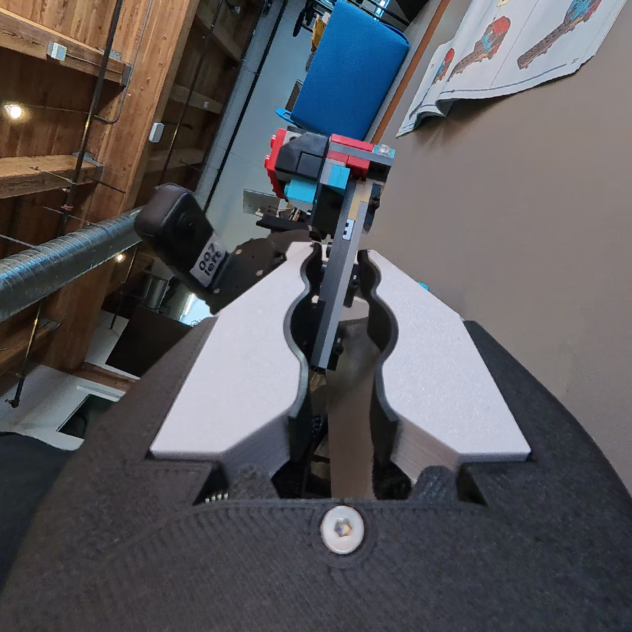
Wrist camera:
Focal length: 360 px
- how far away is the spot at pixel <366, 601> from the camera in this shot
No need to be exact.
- Approximately 0.05 meters.
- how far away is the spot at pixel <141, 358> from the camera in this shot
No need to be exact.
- Approximately 2.49 meters.
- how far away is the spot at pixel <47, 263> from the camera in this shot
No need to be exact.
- Approximately 3.27 meters.
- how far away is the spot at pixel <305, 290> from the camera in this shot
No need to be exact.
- Approximately 0.10 meters.
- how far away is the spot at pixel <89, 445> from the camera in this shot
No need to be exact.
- Approximately 0.07 meters.
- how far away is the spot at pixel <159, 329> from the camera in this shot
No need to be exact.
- Approximately 2.51 meters.
